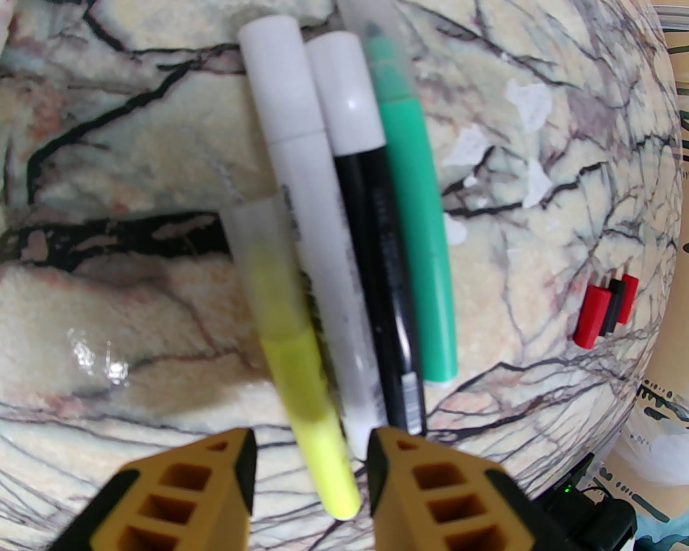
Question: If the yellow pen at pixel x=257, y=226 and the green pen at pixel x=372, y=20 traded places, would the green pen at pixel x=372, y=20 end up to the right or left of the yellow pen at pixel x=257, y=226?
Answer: left

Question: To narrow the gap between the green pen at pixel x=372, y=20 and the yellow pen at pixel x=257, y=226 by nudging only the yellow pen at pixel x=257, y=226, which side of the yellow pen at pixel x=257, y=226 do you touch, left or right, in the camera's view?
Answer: left

